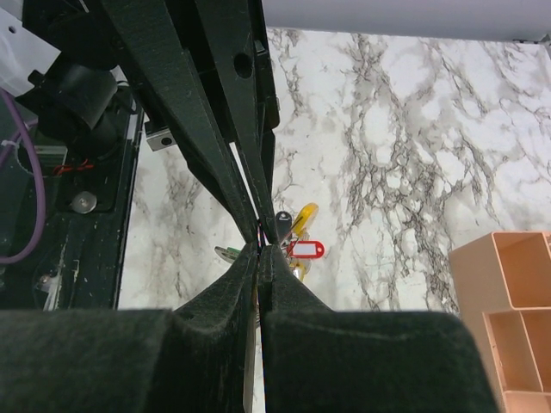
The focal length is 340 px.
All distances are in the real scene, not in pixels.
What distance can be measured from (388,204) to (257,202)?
35.9 cm

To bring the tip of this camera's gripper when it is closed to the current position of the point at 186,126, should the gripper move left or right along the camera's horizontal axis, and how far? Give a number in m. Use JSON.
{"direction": "left", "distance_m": 0.030}

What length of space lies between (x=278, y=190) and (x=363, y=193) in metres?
0.119

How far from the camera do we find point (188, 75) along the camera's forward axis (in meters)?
0.132

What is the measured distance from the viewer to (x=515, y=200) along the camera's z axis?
491 mm

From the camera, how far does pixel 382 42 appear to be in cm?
58.9

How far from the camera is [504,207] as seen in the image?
48.5 centimetres

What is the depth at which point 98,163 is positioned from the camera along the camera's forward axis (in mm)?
447

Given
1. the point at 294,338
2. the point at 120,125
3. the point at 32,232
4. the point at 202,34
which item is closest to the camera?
the point at 294,338

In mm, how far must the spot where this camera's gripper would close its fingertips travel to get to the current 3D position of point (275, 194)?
313

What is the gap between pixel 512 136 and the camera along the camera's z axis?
21.13 inches

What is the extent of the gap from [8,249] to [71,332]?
1.563 feet

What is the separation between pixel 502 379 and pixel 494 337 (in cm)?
4.5

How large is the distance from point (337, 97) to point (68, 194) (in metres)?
0.408

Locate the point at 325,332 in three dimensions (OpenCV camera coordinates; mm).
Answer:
(5, 12, 33)

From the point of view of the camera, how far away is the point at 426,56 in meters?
0.587

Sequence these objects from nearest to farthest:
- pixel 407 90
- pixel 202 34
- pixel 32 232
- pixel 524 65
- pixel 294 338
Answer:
1. pixel 294 338
2. pixel 202 34
3. pixel 32 232
4. pixel 407 90
5. pixel 524 65

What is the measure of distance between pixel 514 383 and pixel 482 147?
331 mm

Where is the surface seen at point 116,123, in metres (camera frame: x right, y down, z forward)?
(-0.225, -0.119, 0.472)

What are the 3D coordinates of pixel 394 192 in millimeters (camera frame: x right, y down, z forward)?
(166, -22, 478)

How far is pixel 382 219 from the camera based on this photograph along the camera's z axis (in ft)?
1.511

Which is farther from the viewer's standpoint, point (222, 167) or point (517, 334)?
point (517, 334)

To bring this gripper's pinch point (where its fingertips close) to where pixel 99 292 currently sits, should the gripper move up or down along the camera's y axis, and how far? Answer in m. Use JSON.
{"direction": "down", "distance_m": 0.081}

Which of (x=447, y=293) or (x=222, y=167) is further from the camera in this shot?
(x=447, y=293)

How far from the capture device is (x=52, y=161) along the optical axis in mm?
447

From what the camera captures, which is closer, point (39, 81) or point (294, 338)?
point (294, 338)

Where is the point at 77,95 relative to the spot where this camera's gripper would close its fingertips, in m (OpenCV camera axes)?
(-0.195, -0.132, 0.190)
